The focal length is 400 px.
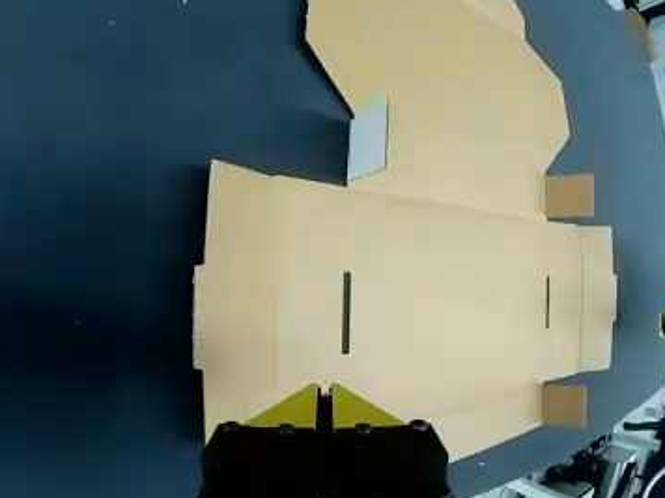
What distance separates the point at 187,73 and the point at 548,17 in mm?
394

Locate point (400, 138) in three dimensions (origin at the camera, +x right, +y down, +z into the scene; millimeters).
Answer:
(41, -67, 230)

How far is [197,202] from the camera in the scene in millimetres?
177

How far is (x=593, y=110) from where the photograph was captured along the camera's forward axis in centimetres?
35.9

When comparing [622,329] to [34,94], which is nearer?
[34,94]

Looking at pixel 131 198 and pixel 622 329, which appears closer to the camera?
pixel 131 198

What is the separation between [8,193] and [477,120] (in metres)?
0.292

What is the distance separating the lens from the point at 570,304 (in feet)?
1.007

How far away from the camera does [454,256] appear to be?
9.60 inches

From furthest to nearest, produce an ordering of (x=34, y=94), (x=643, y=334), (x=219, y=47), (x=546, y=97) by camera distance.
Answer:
(x=643, y=334) → (x=546, y=97) → (x=219, y=47) → (x=34, y=94)

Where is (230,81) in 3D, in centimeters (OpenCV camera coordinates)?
(-5.2, -8.7, 18.6)

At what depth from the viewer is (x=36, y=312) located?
0.141 meters

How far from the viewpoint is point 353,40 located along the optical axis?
0.218 m

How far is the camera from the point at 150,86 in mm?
168

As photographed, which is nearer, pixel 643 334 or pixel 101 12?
pixel 101 12

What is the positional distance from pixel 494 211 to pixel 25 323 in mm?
291

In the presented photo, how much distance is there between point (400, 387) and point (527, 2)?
0.394m

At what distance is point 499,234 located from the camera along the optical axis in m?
0.265

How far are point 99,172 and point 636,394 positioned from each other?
0.638 meters

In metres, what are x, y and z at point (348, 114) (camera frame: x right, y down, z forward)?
(0.009, -0.077, 0.216)

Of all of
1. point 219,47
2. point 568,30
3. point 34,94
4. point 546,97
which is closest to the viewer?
point 34,94

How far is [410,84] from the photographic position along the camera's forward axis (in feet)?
0.774

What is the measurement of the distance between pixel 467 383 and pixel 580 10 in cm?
50.9
